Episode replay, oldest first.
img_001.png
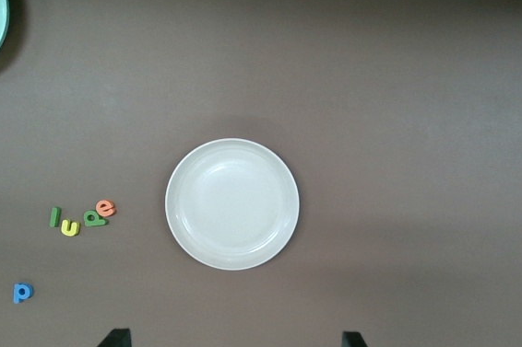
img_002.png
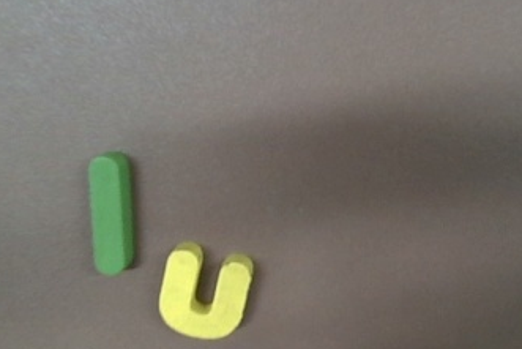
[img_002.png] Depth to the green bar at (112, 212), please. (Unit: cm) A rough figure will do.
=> 16 centimeters.
